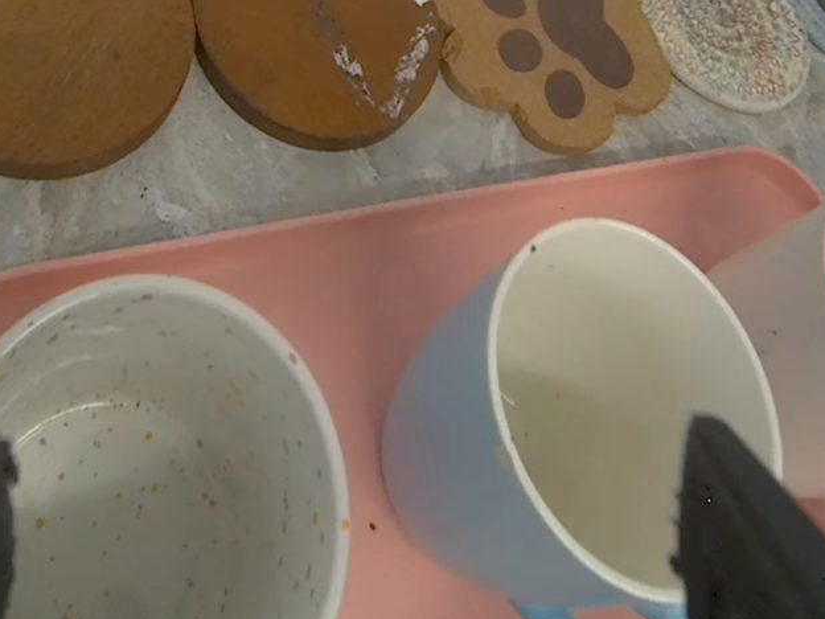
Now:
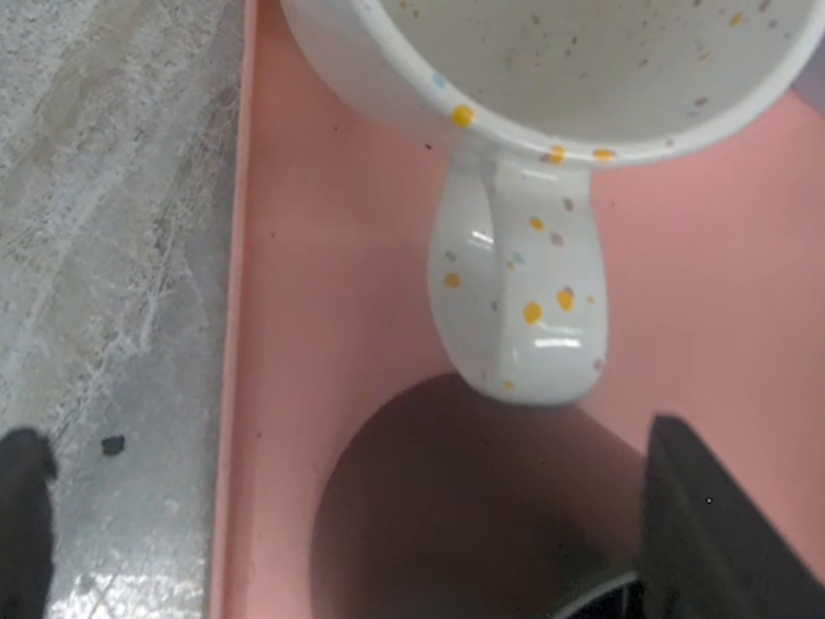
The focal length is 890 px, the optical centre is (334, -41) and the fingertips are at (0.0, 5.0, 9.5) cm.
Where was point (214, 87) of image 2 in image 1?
out of view
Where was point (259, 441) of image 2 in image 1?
out of view
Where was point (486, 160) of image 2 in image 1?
out of view
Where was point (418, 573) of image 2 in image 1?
out of view
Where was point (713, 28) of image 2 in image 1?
[285, 593]
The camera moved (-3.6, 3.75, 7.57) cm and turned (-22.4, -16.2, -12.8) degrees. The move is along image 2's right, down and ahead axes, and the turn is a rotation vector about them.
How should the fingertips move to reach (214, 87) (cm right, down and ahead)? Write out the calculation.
Match in image 1: out of view, so can't triangulate
Estimated depth ≈ 21.7 cm
Right of the camera ≈ -2.9 cm
Down from the camera ≈ 2.9 cm
Offset = (right, down, depth) - fingertips = (-2.9, 2.9, 21.7) - (0.0, 5.0, 9.5) = (-2.9, -2.1, 12.2) cm
Between the fingers? no
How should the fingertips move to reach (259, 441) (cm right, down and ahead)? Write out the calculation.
Match in image 1: out of view, so can't triangulate
Estimated depth ≈ 20.3 cm
Right of the camera ≈ -1.7 cm
Down from the camera ≈ 10.3 cm
Offset = (right, down, depth) - fingertips = (-1.7, 10.3, 20.3) - (0.0, 5.0, 9.5) = (-1.7, 5.3, 10.8) cm
Between the fingers? no
